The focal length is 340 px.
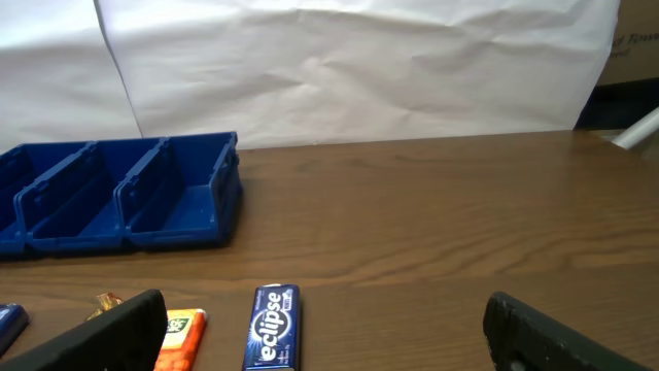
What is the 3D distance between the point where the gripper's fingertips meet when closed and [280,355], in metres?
0.17

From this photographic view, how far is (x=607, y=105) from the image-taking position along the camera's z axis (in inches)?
28.86

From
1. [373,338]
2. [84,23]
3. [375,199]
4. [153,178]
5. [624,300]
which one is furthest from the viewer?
[84,23]

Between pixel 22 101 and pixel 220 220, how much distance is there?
469mm

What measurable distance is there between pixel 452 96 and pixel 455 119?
1.75 inches

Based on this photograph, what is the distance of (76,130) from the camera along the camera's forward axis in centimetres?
58.8

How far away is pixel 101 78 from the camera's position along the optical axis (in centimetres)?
54.6

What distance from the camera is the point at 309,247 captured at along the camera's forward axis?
0.38 m

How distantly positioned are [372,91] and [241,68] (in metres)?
0.22

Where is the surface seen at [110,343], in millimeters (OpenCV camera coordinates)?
(-47, 34, 73)

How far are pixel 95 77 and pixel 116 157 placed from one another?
0.17 metres

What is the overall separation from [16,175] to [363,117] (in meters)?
0.51

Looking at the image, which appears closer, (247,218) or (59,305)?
(59,305)

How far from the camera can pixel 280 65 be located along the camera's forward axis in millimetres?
550

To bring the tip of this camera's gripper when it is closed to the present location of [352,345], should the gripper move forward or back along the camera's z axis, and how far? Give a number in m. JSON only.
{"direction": "forward", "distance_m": 0.171}

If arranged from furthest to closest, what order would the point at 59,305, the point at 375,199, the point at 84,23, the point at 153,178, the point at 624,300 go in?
the point at 84,23
the point at 375,199
the point at 153,178
the point at 59,305
the point at 624,300

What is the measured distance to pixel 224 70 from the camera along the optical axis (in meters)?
0.55

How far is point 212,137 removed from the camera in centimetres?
46.8

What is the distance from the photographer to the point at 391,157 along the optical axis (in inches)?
22.54

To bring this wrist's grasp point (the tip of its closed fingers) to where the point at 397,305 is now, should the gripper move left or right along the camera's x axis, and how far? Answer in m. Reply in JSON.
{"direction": "right", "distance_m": 0.063}

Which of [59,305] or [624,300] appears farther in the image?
[59,305]

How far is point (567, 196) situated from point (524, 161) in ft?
0.36

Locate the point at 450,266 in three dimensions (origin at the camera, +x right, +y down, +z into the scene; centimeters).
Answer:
(12.6, 7.9, 34.3)

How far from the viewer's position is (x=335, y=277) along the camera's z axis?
33.7cm

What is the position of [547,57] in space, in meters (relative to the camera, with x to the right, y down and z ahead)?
(0.373, -0.223, 0.568)

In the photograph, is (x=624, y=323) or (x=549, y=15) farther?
(x=549, y=15)

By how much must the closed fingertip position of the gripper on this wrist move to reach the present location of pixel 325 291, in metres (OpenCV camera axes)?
(-0.002, 0.067, 0.222)
